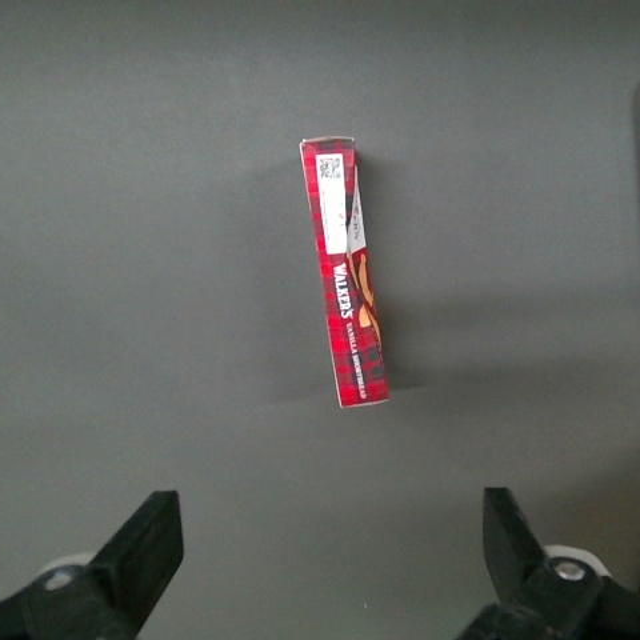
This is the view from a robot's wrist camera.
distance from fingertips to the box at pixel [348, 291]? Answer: 10.7 in
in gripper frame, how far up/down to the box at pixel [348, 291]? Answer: up: 1.5 in
